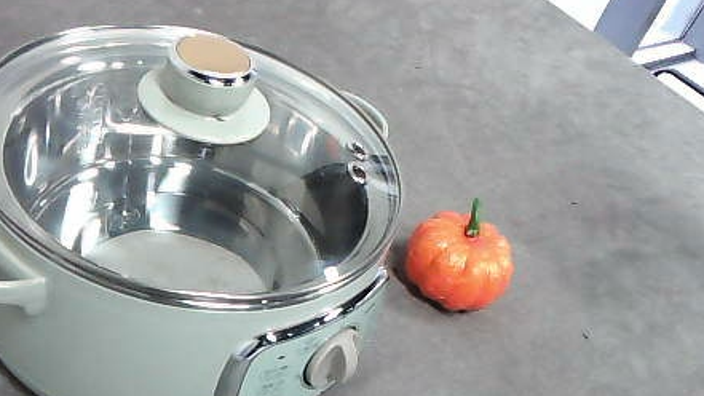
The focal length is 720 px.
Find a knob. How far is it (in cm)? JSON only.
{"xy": [334, 363], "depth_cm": 40.0}
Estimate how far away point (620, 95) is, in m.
0.923
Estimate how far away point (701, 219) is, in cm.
76.5
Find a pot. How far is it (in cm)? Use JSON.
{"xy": [177, 206], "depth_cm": 53.4}
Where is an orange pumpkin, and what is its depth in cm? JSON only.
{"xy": [457, 254], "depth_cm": 54.6}
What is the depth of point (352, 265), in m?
0.384
